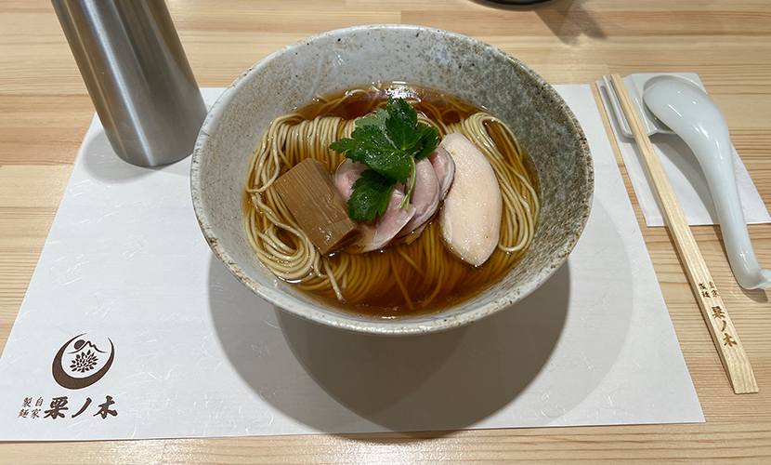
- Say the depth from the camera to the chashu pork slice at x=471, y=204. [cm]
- around 29.3 cm
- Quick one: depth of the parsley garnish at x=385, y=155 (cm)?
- around 27.6 cm
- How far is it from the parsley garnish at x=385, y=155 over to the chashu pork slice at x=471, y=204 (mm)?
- around 57 mm
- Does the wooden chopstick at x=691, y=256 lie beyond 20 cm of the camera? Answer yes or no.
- yes
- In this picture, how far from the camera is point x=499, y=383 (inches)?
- around 10.4 in
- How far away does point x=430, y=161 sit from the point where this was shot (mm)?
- around 300 mm
